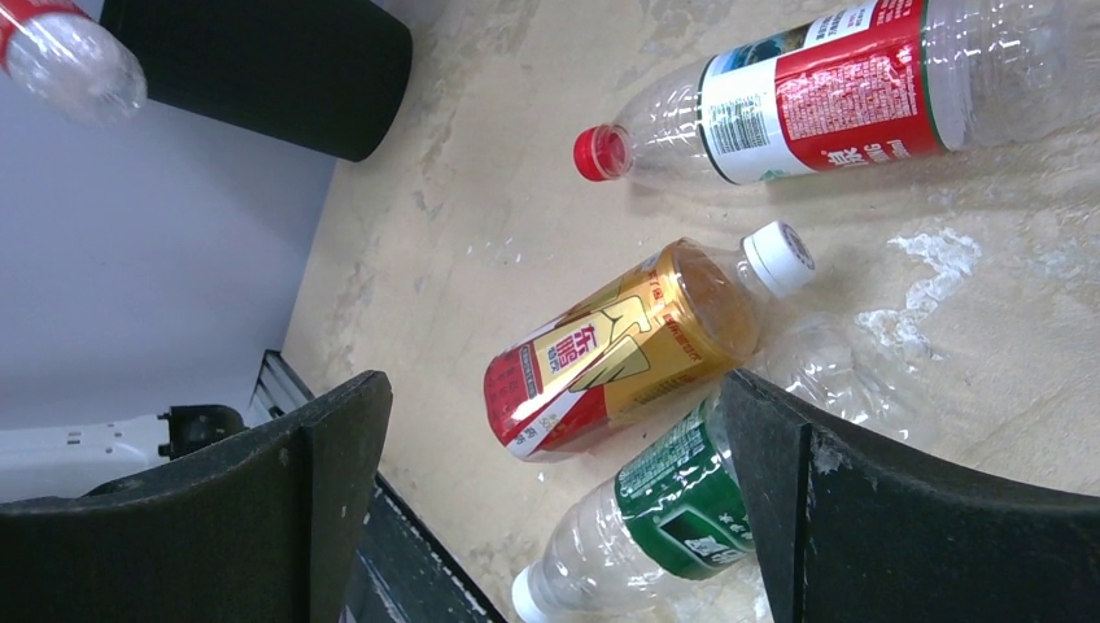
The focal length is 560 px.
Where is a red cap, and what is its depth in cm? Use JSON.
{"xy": [597, 148], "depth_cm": 32.3}
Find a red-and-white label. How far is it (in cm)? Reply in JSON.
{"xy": [815, 104], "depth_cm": 21.7}
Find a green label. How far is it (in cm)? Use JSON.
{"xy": [677, 493], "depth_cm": 22.2}
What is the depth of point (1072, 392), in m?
0.190
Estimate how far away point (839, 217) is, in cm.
26.0
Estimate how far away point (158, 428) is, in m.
0.506
